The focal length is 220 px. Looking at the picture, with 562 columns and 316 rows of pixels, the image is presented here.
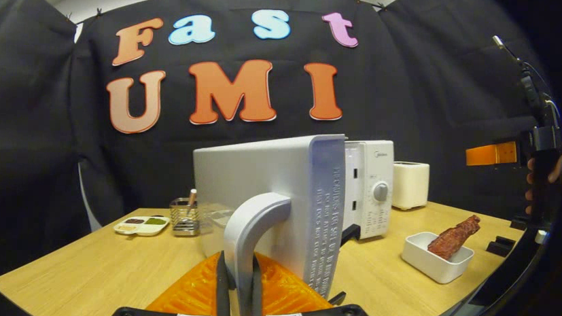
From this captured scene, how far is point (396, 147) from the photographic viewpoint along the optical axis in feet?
3.354

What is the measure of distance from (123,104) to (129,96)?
0.052 m

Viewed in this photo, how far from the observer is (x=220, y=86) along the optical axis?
2.781 ft

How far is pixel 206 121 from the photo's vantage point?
0.850 metres

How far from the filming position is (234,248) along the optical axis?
10.7 cm

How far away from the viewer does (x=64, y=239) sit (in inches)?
21.93

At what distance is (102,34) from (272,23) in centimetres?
91.6

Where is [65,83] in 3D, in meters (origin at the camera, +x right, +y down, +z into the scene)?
(-1.003, -0.437, 0.594)

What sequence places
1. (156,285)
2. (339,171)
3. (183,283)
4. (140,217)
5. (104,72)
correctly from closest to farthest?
(183,283)
(339,171)
(156,285)
(140,217)
(104,72)

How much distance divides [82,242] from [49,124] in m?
0.674

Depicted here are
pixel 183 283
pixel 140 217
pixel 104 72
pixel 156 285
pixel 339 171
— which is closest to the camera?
pixel 183 283

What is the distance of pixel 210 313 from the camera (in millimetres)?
66

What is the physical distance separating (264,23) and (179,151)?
2.728 ft

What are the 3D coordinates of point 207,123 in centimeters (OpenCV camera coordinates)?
(-30.0, -16.6, 85.2)

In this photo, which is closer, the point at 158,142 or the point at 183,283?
the point at 183,283

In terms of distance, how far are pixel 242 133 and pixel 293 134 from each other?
8.62 inches

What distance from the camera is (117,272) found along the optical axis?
26.7cm

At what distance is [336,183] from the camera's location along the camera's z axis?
123mm

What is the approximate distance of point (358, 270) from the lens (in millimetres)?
316

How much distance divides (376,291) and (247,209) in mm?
293

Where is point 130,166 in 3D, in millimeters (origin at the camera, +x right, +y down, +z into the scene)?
(-676, 45, 811)

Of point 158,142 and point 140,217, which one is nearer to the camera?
point 140,217

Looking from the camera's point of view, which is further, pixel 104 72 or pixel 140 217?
pixel 104 72
